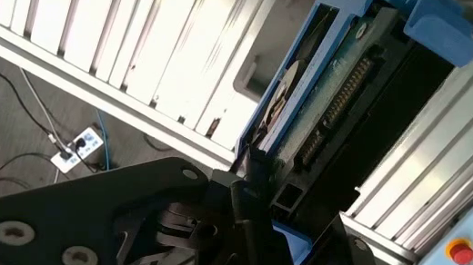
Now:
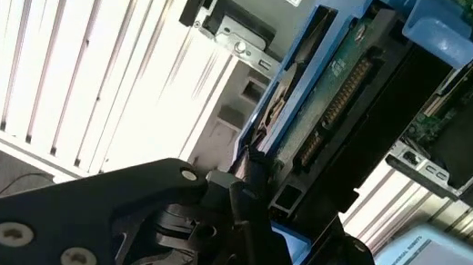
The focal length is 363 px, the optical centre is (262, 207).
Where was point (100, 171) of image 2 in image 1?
[123, 83]
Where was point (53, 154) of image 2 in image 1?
[61, 57]
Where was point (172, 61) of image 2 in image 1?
out of view
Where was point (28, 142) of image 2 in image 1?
[27, 38]
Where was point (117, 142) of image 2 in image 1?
[149, 38]
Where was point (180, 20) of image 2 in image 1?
out of view
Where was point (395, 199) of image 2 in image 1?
out of view
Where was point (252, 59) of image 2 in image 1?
out of view
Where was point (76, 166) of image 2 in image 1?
[92, 75]
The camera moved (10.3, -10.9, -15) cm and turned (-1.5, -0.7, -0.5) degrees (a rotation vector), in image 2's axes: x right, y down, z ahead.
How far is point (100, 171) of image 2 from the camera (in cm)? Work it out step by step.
Match in image 1: (123, 83)
Lens distortion: small
Without the rotation = (123, 83) rotated by (1.5, 0.7, 0.5) degrees = (128, 72)
Shift in y = 72 - 171 = -99 px
Pixels from centre = 72 - 207 = -135 px
Depth = (focal length · move down - pixels from centre · move ahead) / shift = (363 · (-10.9) - (-135) · (-15)) / (-99) = (-3956.7 - 2025) / (-99) = -5981.7 / (-99) = 60.4 cm
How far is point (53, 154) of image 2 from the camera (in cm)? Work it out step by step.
Match in image 1: (61, 57)
Lens distortion: small
Without the rotation = (61, 57) rotated by (1.5, 0.7, 0.5) degrees = (66, 45)
Shift in y = 45 - 154 = -109 px
Pixels from centre = 45 - 207 = -162 px
Depth = (focal length · move down - pixels from centre · move ahead) / shift = (363 · (-10.9) - (-162) · (-15)) / (-109) = (-3956.7 - 2430) / (-109) = -6386.7 / (-109) = 58.6 cm
